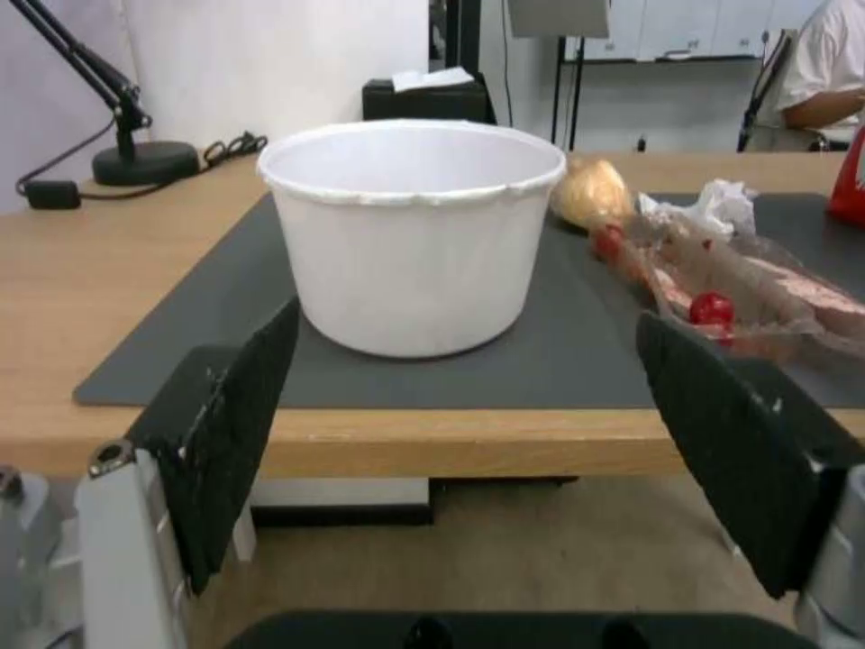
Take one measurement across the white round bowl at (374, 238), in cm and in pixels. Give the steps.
Real size ≈ 17.6 cm
Endpoints: (285, 238), (538, 238)
Apparent size = 538 - 285 = 253 px
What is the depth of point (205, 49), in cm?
79.4
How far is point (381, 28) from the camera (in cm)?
79.5
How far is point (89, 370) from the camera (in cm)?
30.5
